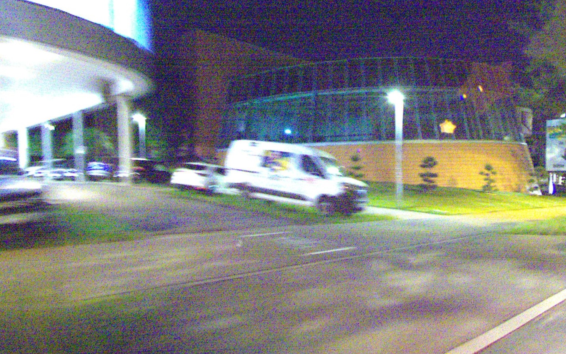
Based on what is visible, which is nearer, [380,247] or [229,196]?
[380,247]

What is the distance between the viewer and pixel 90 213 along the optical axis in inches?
389

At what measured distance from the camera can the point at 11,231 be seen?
658 cm

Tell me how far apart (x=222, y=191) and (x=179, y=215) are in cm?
498

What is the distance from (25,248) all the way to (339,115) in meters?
48.4

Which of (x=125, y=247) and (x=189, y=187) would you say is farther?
(x=189, y=187)

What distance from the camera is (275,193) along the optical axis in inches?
574

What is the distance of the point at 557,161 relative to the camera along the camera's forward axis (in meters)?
36.8

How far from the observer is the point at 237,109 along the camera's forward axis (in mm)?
42287

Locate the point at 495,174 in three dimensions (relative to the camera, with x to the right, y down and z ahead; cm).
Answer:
(1789, -18, 3301)

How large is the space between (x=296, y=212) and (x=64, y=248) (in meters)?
7.82

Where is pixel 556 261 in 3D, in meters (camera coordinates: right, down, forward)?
(5.27, 1.56, 7.53)

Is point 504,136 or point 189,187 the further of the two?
point 504,136

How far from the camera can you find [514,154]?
34.8 metres

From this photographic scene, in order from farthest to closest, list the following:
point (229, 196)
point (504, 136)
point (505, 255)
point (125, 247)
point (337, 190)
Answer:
1. point (504, 136)
2. point (229, 196)
3. point (337, 190)
4. point (505, 255)
5. point (125, 247)

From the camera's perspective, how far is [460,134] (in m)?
34.7

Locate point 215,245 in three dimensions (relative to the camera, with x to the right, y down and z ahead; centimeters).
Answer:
(-131, 127, 746)

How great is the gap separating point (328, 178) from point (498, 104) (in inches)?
1147

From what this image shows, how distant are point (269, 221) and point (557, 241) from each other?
24.3 ft

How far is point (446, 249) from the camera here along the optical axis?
803 centimetres

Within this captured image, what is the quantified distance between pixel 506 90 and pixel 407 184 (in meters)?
16.9

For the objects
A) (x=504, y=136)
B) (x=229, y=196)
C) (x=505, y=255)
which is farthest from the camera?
(x=504, y=136)

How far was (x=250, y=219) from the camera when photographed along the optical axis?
11366 millimetres
